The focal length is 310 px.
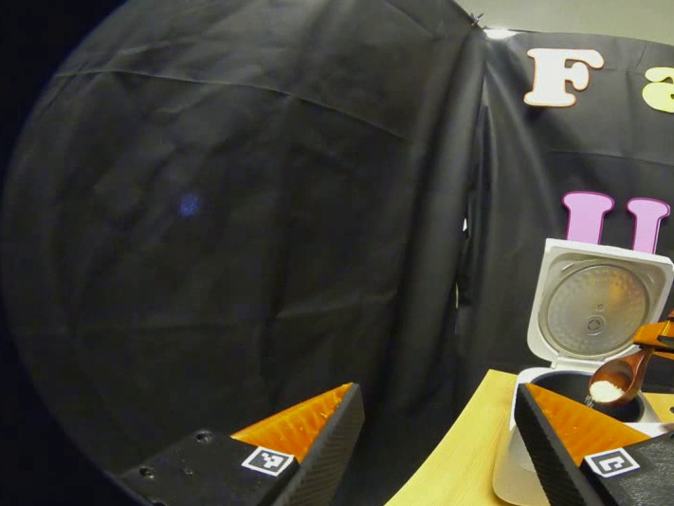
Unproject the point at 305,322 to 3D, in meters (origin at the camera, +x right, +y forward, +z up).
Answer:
(-0.057, 0.499, -0.129)

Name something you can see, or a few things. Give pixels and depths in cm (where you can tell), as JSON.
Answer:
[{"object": "wooden spoon", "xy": [619, 377]}, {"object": "white rice cooker", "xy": [511, 469], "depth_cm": 22.2}]

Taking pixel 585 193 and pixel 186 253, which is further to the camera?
pixel 585 193

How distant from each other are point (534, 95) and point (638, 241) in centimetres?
65.2

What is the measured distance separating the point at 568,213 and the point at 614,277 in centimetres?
43.9

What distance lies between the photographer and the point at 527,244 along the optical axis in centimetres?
72.3

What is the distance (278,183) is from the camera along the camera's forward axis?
0.424 meters

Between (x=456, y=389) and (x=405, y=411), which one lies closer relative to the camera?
(x=405, y=411)

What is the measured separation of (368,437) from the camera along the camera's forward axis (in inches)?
25.66

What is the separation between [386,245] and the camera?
0.615 metres

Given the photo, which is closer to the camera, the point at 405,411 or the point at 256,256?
the point at 256,256

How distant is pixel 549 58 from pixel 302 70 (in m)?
0.947

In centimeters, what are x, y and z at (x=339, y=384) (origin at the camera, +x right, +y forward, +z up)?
(-1.1, 56.2, -29.4)

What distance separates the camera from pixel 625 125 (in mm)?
494

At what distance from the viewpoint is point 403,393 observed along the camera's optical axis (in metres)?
0.724

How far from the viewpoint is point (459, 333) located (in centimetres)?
83.5

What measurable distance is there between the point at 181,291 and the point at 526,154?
936 mm

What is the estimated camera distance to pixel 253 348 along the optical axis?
1.443 ft
